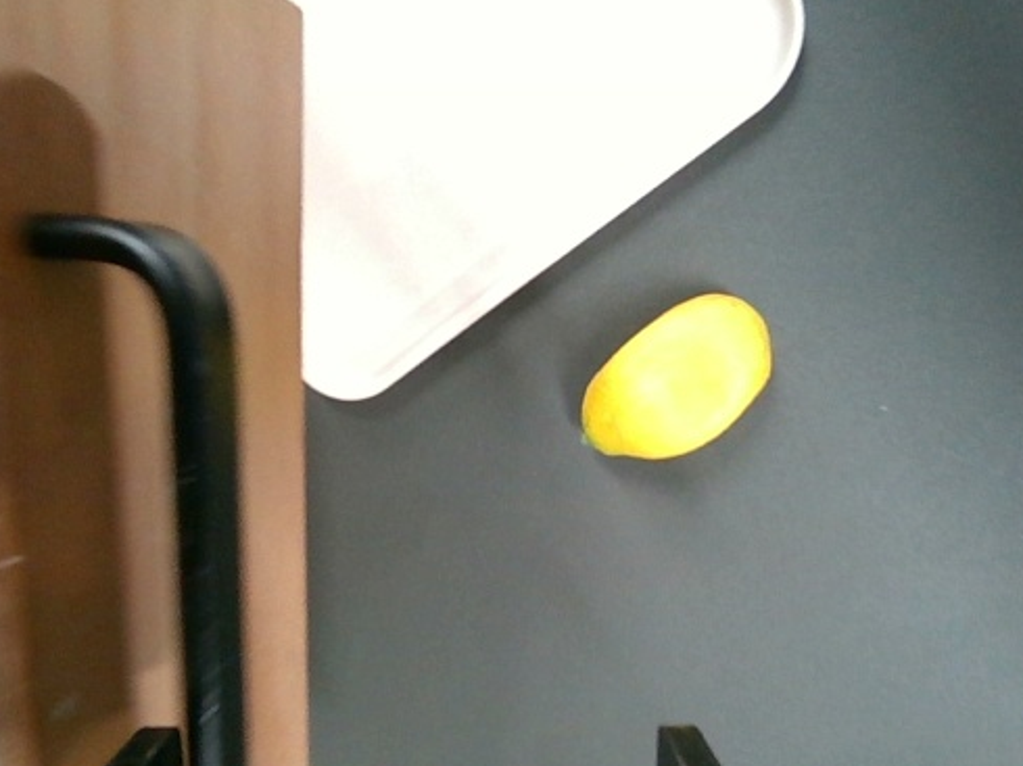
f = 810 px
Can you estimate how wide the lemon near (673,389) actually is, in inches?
2.1 inches.
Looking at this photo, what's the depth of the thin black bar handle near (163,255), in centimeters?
12.5 centimeters.
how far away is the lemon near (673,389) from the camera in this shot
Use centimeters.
32.3 centimeters.
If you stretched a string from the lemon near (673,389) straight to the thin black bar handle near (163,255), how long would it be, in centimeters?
23.8 centimeters.
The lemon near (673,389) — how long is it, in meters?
0.082 meters.
